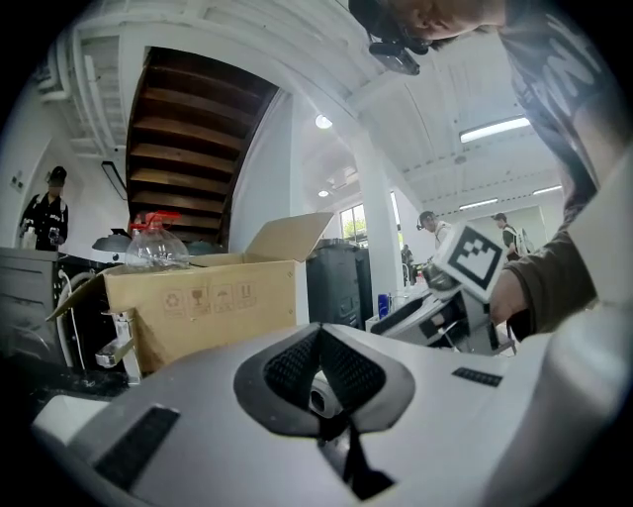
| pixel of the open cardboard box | (198, 302) |
